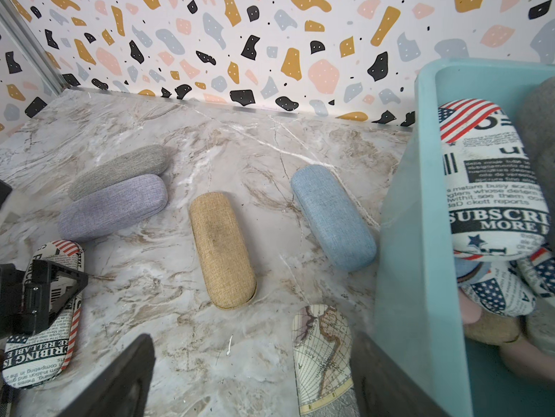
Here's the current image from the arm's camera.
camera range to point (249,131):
46.7 centimeters.
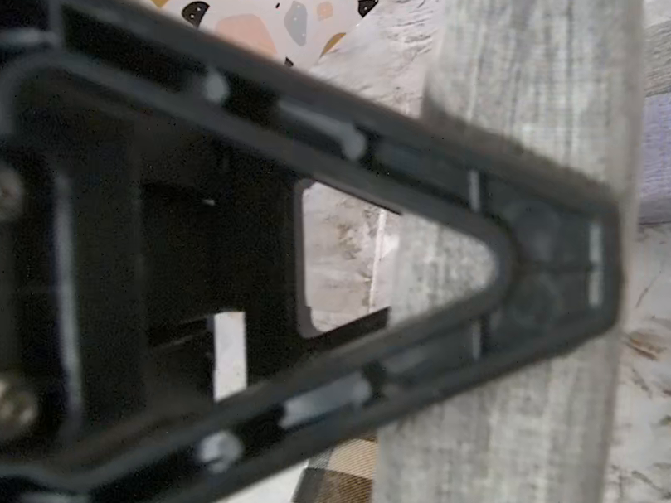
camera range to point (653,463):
21.7 centimeters.
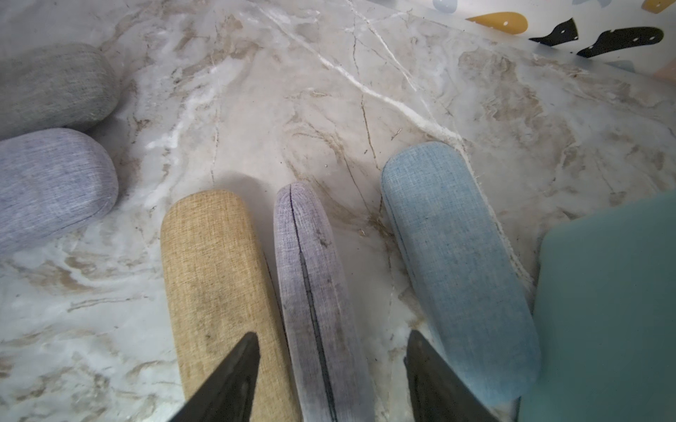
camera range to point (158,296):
16.8 centimeters.
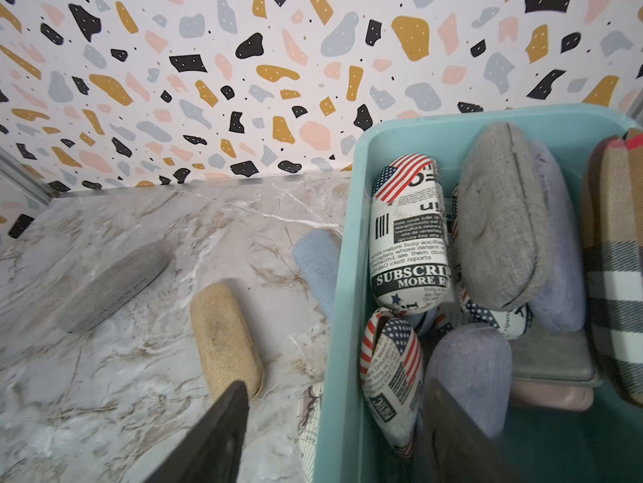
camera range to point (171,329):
39.6 centimeters.
